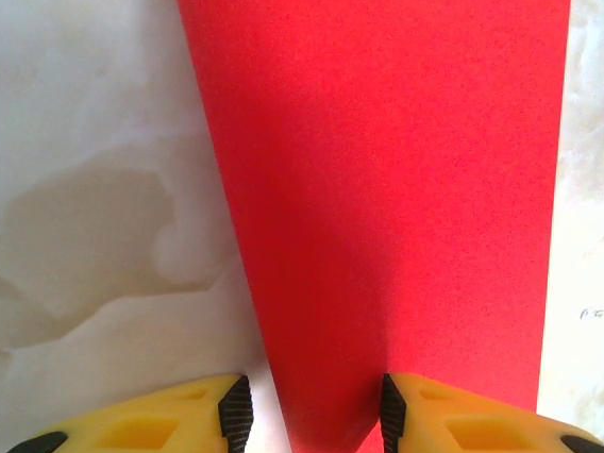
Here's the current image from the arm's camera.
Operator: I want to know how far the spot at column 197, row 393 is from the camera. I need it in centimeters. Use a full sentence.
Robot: The distance from the camera to the spot at column 197, row 393 is 7.8 cm.
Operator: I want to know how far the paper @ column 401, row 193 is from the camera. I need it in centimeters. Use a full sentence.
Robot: The distance from the camera to the paper @ column 401, row 193 is 9.2 cm.
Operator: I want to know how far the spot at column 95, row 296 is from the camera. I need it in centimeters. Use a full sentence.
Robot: The distance from the camera to the spot at column 95, row 296 is 7.3 cm.
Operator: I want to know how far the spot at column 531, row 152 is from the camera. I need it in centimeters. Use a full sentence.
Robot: The distance from the camera to the spot at column 531, row 152 is 10.6 cm.
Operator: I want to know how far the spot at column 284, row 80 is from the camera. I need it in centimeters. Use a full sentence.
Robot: The distance from the camera to the spot at column 284, row 80 is 7.4 cm.
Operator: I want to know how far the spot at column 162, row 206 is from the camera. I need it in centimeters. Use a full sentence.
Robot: The distance from the camera to the spot at column 162, row 206 is 7.3 cm.
